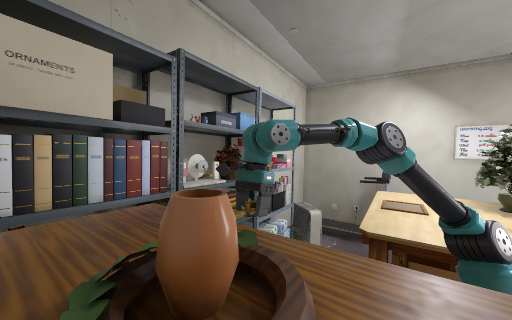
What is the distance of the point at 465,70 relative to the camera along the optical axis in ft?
9.697

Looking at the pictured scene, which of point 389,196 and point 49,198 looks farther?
point 389,196

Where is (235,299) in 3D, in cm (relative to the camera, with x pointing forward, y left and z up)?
(22.1, 2.1, -14.6)

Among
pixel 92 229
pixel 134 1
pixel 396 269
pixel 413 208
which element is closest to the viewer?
pixel 396 269

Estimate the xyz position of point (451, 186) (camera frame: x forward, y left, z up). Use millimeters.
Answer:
(3052, -2823, -383)

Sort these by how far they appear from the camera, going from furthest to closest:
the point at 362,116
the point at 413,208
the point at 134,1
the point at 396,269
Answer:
1. the point at 362,116
2. the point at 413,208
3. the point at 134,1
4. the point at 396,269

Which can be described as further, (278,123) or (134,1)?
(134,1)

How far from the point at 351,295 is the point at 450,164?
12.838ft

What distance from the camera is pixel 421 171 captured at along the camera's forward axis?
641 mm

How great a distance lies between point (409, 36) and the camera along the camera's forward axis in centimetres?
238.0

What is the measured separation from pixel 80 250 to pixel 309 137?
1.608ft

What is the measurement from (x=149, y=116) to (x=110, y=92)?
0.220 meters

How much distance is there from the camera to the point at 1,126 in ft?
3.216

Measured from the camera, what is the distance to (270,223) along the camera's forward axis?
2.707 meters

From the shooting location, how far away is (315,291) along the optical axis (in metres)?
0.236

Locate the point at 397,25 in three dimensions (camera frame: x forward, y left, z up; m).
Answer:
(2.185, -1.463, 1.390)

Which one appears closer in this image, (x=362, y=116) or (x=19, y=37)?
(x=19, y=37)

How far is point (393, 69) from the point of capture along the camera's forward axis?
3292mm

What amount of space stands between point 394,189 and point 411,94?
151.6 centimetres

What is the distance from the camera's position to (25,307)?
203 millimetres

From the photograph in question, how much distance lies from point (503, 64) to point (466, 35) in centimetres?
100.7

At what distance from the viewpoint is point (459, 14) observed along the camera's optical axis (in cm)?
199.6

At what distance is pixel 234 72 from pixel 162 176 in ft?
5.209
